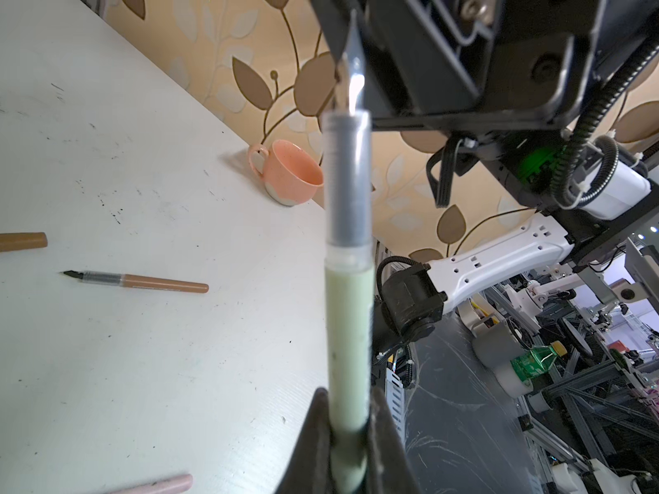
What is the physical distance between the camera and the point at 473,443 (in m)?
0.46

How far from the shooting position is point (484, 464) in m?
0.45

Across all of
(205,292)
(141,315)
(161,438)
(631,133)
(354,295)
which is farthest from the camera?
(631,133)

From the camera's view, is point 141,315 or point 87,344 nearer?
point 87,344

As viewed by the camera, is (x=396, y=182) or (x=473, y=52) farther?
(x=396, y=182)

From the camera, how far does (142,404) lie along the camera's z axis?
0.24m

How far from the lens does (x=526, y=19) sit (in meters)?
0.08

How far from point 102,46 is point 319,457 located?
69.4cm

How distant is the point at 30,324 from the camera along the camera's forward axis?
0.24m

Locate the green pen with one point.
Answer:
(347,308)

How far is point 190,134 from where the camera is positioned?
507 millimetres

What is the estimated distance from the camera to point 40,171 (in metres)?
0.31

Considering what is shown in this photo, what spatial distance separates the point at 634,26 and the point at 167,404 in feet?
1.29

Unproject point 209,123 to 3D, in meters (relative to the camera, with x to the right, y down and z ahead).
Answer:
(-0.235, -0.228, 0.562)

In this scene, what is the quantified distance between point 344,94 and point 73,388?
0.29 meters

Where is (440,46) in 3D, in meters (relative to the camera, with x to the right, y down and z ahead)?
(0.031, -0.052, 0.075)

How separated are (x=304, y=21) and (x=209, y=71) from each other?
0.23 metres

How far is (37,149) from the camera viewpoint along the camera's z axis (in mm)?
326

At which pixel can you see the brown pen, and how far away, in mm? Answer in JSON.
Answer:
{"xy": [143, 282], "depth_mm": 299}
